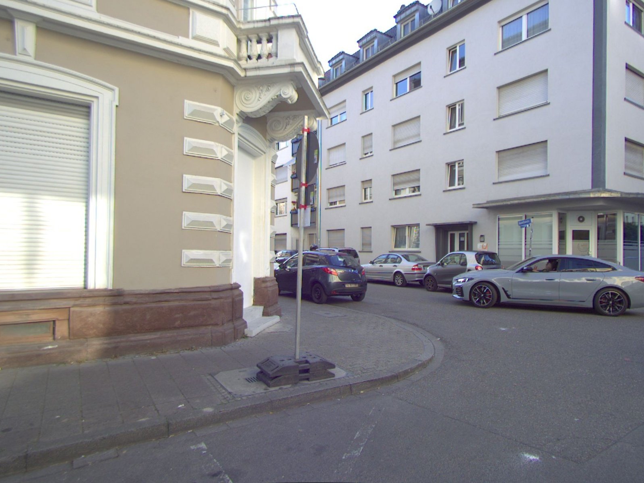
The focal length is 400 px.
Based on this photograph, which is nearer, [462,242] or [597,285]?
[597,285]

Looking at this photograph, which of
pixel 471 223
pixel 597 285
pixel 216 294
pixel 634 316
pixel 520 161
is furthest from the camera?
pixel 471 223

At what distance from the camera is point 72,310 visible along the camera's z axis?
502cm

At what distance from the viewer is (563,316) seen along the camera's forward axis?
9.10 metres

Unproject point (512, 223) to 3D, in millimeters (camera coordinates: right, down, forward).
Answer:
(7994, -727, 16737)

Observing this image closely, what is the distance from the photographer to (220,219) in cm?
627

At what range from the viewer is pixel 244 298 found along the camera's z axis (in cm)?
796

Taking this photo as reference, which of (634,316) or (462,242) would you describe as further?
(462,242)

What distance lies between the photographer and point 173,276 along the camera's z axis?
5.84 metres

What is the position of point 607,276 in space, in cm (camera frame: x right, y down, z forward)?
(702, 83, 980)

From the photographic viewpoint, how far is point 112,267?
538 cm

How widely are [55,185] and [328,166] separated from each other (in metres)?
23.1

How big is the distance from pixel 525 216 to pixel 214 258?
11.8 meters

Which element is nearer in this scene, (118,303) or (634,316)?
(118,303)

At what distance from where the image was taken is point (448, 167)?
67.8 feet

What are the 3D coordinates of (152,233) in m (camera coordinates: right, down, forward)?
(-2.44, -0.11, 5.69)

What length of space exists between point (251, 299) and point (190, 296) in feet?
7.83

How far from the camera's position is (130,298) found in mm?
5415

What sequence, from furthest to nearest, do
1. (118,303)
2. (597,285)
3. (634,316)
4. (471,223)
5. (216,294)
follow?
(471,223)
(597,285)
(634,316)
(216,294)
(118,303)

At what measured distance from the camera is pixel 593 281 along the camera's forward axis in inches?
389

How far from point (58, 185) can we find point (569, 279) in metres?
11.0

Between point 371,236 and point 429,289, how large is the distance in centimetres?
952

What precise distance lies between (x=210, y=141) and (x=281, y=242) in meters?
27.5
